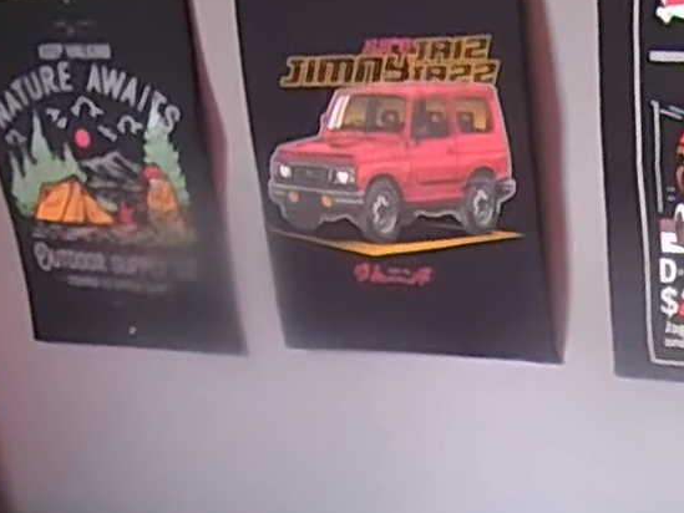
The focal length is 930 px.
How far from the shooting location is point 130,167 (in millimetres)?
1044

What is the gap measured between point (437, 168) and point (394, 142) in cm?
4.9

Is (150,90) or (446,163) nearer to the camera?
(446,163)

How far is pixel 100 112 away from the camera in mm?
1042

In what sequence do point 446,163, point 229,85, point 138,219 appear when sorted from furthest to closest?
point 138,219
point 229,85
point 446,163

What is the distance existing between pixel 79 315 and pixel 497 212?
57.3cm

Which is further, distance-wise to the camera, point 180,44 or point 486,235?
point 180,44

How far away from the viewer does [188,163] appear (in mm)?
1013

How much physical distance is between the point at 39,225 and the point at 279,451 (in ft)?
1.28

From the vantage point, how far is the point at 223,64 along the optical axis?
94.2 centimetres

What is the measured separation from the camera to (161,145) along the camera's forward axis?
101.2 centimetres

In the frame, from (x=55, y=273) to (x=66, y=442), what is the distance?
0.27 m

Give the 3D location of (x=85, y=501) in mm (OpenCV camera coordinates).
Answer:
(-341, 328, 1290)

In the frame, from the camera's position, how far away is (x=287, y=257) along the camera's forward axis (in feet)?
3.15

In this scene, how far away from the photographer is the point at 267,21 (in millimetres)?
910

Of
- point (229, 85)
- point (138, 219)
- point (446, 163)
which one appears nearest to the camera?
point (446, 163)

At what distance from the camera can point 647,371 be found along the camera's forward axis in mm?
808

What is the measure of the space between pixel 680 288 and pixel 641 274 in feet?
0.12

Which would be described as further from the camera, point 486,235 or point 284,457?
point 284,457

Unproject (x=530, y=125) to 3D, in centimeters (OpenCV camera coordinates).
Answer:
(16.6, -11.6, 80.4)

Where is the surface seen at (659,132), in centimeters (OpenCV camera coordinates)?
(26.1, -10.2, 73.9)

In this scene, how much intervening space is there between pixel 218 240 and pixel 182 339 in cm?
15.0

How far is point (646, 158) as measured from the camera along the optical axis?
0.75 m
